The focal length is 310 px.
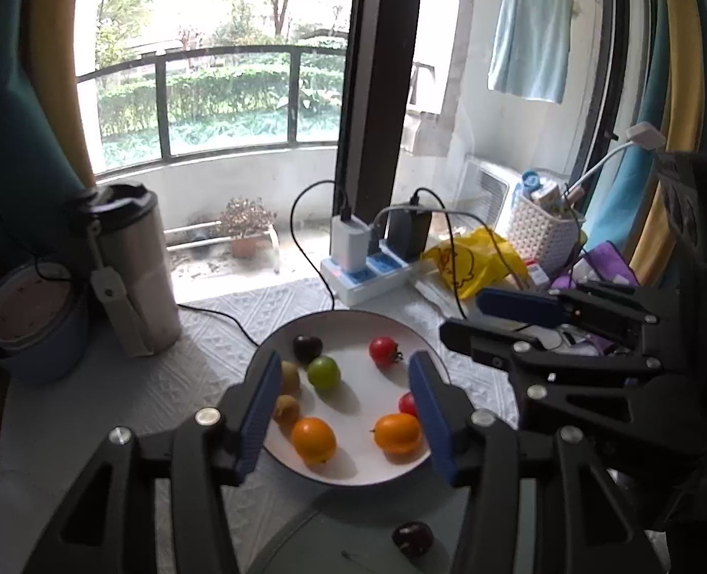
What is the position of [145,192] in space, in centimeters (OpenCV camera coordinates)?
(-17.9, -8.1, 21.5)

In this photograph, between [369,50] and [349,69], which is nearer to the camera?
[369,50]

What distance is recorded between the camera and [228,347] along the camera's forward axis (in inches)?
11.72

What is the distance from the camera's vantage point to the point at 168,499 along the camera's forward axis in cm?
16.6

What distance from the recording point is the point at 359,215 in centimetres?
44.9

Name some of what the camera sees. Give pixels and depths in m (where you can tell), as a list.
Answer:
- dark cherry (307, 348): 0.280 m
- green fruit (322, 373): 0.258 m
- grey plate (304, 541): 0.164 m
- white plate (359, 394): 0.269 m
- blue bowl (49, 358)
- steel tumbler (128, 268): 0.201 m

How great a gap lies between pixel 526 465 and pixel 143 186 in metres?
0.31

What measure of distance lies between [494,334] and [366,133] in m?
0.33

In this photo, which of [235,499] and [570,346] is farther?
[570,346]

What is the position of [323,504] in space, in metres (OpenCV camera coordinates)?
(-0.021, 0.163, 0.190)

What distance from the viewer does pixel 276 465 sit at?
8.35 inches

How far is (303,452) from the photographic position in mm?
201

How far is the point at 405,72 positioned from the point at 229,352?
1.323 feet

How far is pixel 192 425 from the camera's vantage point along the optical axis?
70 millimetres

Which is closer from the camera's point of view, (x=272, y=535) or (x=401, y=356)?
(x=272, y=535)

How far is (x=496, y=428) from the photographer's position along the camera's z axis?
72mm

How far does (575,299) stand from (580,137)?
1.00 meters

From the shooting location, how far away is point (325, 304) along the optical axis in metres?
0.37
